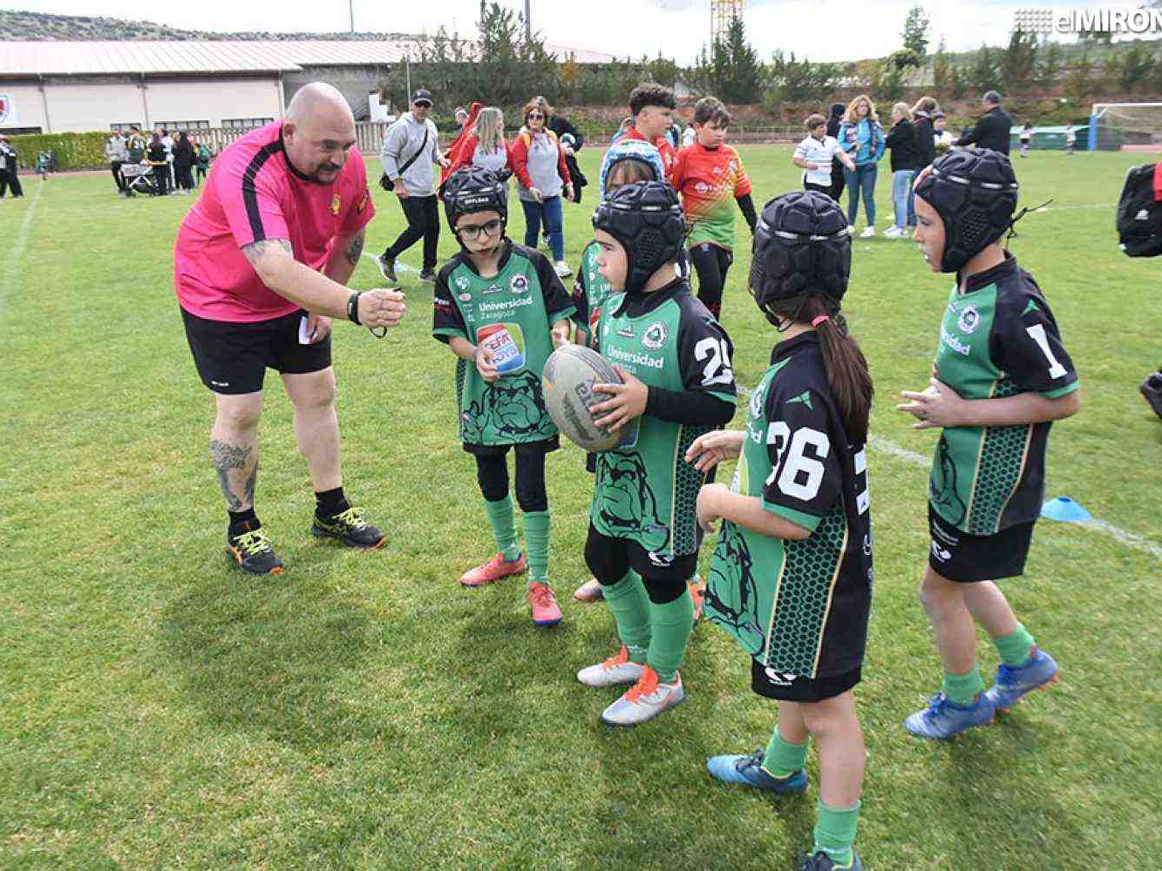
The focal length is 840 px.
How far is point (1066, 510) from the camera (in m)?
5.051
